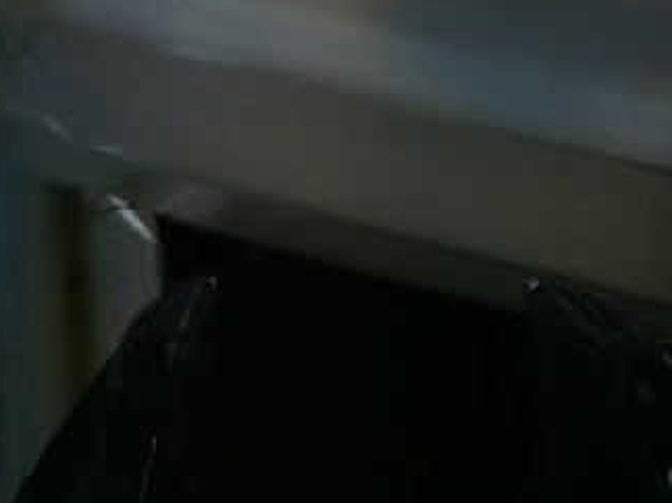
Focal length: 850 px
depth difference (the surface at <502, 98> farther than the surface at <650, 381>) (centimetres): 27.7
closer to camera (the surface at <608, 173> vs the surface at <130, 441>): surface at <130, 441>
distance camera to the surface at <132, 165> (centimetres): 35.0
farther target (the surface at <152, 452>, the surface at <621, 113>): surface at <621, 113>
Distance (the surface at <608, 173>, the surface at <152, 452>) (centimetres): 31.9
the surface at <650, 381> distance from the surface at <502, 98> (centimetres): 29.1
